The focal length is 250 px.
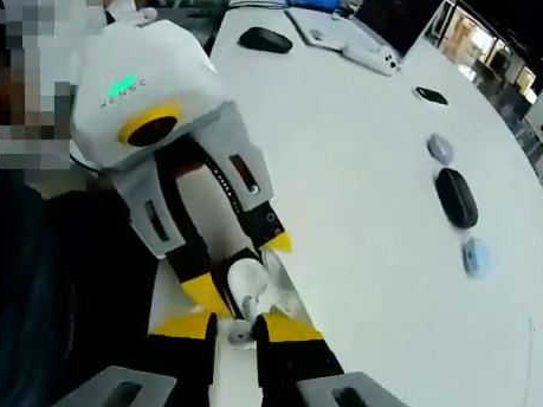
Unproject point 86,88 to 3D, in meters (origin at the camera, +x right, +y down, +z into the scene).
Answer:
(-0.065, -0.042, 0.064)

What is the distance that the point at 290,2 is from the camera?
26.08 inches

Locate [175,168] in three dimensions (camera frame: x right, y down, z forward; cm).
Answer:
(-6.6, -2.4, 16.3)

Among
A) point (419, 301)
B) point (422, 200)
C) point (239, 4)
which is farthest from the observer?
point (239, 4)

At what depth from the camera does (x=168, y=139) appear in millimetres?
121

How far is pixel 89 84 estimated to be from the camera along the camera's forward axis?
0.064 metres

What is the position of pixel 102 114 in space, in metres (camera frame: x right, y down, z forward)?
(-0.057, -0.031, 0.067)

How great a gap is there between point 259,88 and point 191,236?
0.258 meters

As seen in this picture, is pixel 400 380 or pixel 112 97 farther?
pixel 400 380

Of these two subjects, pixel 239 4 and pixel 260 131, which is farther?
pixel 239 4

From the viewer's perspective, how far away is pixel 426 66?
628 mm

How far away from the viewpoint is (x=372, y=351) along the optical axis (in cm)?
17.3

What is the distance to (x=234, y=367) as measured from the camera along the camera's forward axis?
15.1cm

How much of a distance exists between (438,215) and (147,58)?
1.089 ft

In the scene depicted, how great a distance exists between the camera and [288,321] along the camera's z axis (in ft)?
0.334

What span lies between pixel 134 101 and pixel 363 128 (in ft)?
1.034

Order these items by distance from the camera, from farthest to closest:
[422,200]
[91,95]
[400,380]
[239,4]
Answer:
[239,4] > [422,200] > [400,380] > [91,95]

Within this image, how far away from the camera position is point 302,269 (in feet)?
0.659

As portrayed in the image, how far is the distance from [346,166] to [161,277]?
0.220 metres

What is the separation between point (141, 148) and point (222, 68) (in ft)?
0.974

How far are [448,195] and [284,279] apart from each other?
27.2 cm

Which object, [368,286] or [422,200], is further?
[422,200]

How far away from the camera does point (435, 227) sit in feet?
0.844
